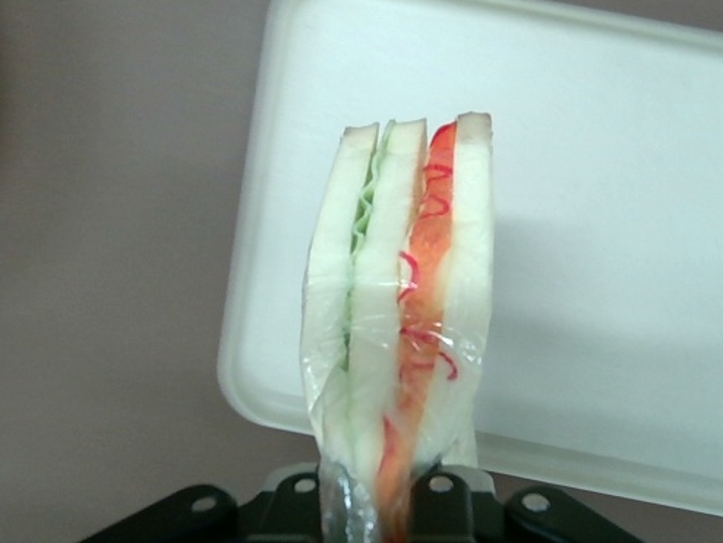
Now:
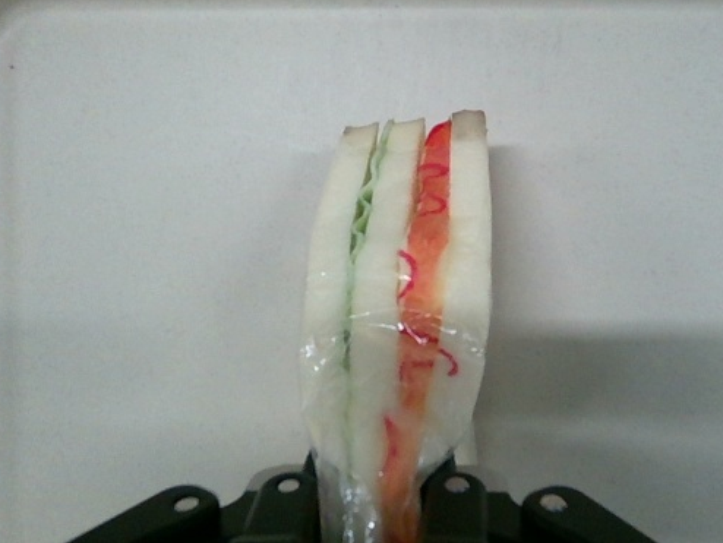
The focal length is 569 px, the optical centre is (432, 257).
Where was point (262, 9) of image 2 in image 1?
[496, 25]
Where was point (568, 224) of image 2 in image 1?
[671, 205]
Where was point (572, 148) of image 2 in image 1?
[683, 156]
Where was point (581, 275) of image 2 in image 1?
[672, 239]
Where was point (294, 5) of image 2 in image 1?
[519, 27]
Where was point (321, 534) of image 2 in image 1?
on the gripper
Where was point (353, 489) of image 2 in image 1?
moved
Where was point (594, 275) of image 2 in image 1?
[680, 241]
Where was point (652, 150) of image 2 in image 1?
out of view
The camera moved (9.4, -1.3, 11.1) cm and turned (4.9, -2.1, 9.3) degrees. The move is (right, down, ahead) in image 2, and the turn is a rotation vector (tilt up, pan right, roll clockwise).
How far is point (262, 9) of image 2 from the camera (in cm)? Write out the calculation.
In image 1: (496, 25)
Lens distortion: small
With the camera's turn undone = (496, 25) rotated by (-4.9, 2.1, -9.3) degrees = (481, 70)
Disparity in x = 481 - 262 = 219 px
Pixels from centre = 481 - 432 = 49 px
Depth = (focal length * move right - pixels from centre * move ahead) / disparity = (569 * 9.4 - 49 * 11.1) / 219 = (5348.6 - 543.9) / 219 = 4804.7 / 219 = 21.9 cm
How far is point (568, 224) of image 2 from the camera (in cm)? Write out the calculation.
In image 1: (671, 205)
Lens distortion: small
With the camera's turn undone = (671, 205) rotated by (-4.9, 2.1, -9.3) degrees = (686, 213)
Disparity in x = 686 - 568 = 118 px
Pixels from centre = 686 - 432 = 254 px
Depth = (focal length * move right - pixels from centre * move ahead) / disparity = (569 * 9.4 - 254 * 11.1) / 118 = (5348.6 - 2819.4) / 118 = 2529.2 / 118 = 21.4 cm
